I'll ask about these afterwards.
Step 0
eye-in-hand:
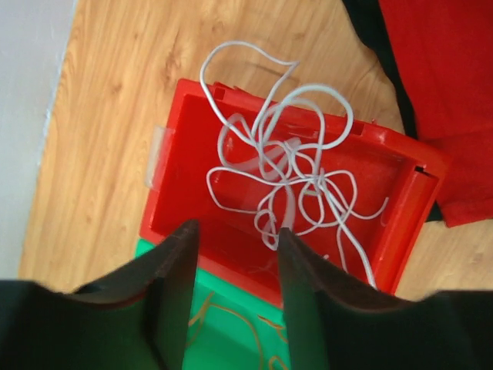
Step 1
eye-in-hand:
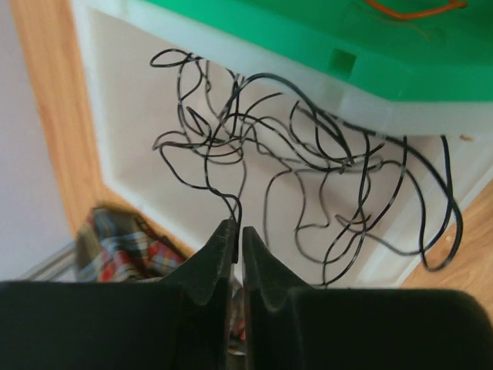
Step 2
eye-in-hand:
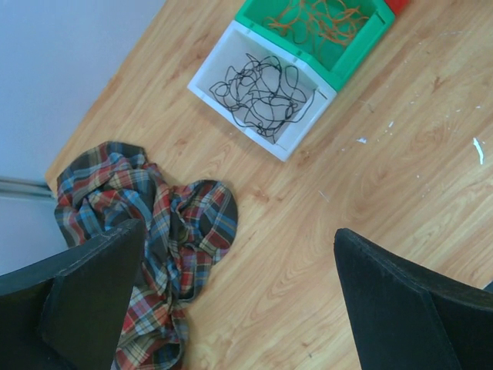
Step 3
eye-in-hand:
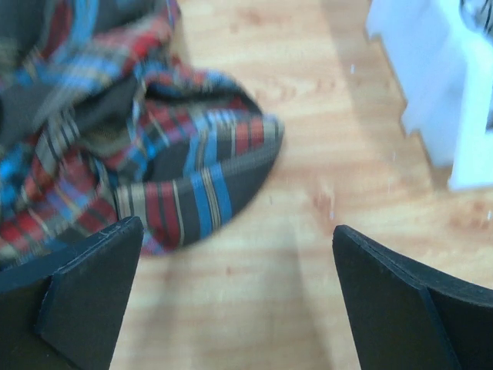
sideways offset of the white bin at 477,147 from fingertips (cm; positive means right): 11.9
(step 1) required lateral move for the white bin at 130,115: left
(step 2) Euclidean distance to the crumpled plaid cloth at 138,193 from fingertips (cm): 43.5
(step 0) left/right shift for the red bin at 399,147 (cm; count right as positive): 8.9
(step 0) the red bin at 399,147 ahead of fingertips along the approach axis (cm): 5.5
